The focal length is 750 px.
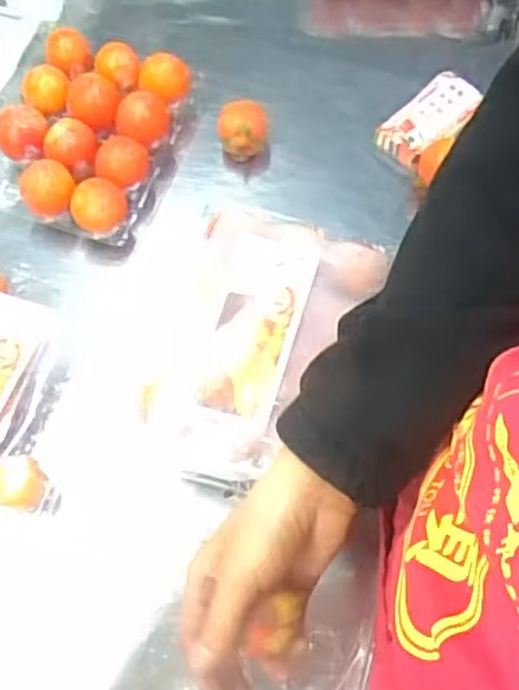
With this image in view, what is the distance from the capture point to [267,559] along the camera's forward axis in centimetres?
40.2

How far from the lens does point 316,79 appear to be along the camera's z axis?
733mm

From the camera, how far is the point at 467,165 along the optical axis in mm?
380

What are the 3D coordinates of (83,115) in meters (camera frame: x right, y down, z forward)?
(-0.148, -0.190, 0.665)

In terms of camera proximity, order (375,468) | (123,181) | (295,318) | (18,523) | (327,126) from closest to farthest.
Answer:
(375,468) → (295,318) → (18,523) → (123,181) → (327,126)

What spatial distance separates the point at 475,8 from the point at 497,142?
0.526m

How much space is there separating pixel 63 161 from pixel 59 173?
0.064ft

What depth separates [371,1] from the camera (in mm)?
785

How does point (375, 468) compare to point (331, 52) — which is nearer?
point (375, 468)

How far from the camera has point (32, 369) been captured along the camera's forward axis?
55.6cm

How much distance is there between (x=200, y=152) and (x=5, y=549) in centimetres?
38.9

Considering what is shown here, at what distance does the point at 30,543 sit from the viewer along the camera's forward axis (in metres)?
0.576

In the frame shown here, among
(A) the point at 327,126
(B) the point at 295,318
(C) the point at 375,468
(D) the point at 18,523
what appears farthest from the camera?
(A) the point at 327,126

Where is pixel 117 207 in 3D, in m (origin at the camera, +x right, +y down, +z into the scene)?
(-0.115, -0.108, 0.629)

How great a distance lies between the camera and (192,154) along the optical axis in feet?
2.329

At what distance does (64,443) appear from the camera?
59.2 centimetres

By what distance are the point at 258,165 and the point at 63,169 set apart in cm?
17.2

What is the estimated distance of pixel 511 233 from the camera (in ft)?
1.187

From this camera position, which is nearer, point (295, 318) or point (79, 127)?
point (295, 318)

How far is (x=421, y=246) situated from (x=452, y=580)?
180mm

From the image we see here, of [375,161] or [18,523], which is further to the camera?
[375,161]

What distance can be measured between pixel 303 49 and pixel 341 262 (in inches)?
12.45

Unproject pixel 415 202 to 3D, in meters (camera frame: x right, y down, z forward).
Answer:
(0.136, -0.121, 0.677)
